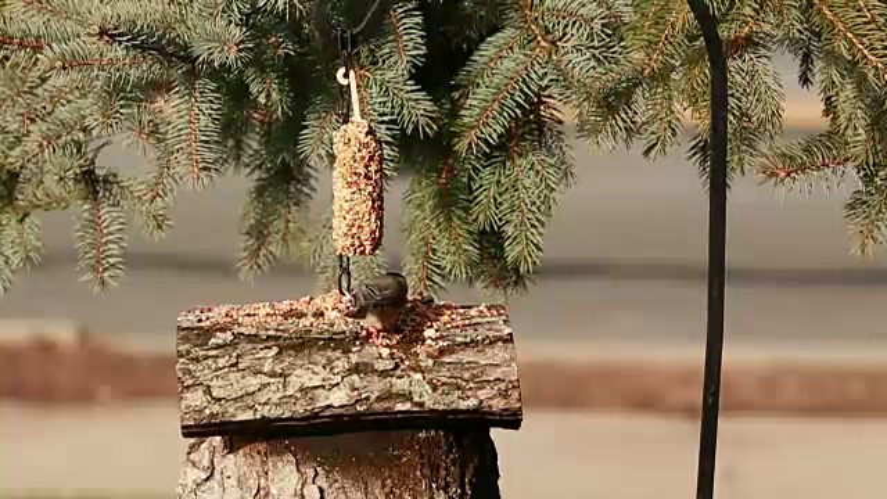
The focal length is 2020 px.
The true length of the bark-covered log at pixel (x=343, y=370), not its pixel size, is 0.3 m.
Relative to the camera, the small gray bird sits at a depth of 2.0 m.
